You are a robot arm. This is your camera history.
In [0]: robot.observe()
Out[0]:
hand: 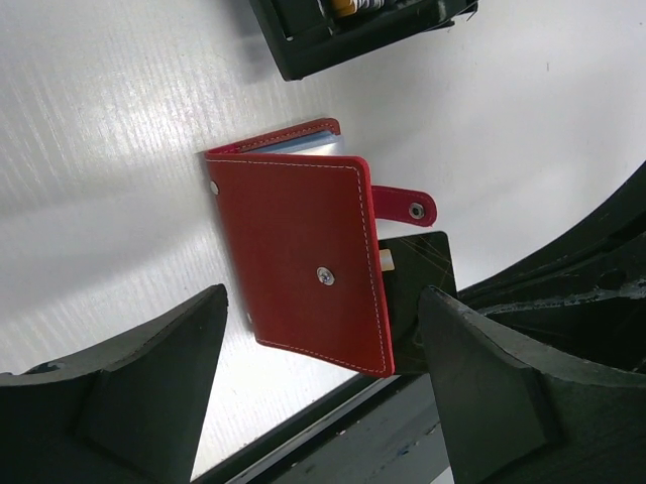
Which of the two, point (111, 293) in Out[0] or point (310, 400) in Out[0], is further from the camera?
point (310, 400) in Out[0]
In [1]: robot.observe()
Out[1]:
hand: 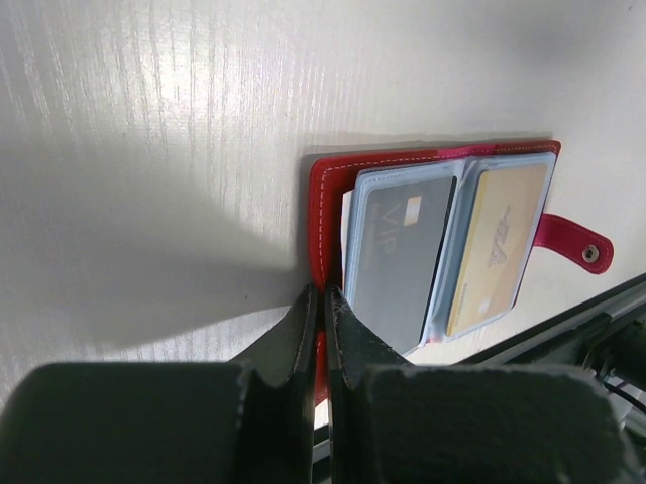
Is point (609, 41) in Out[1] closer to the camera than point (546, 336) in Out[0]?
No
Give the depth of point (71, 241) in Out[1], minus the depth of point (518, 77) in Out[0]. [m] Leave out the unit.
-0.187
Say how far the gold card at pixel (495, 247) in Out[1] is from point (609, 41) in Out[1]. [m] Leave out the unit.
0.127
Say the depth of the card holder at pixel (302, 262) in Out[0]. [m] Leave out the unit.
0.173
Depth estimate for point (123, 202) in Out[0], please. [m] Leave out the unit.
0.169
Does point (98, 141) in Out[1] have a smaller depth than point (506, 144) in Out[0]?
Yes
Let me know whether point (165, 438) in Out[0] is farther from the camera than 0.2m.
No
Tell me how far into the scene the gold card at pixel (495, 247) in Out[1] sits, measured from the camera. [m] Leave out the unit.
0.195
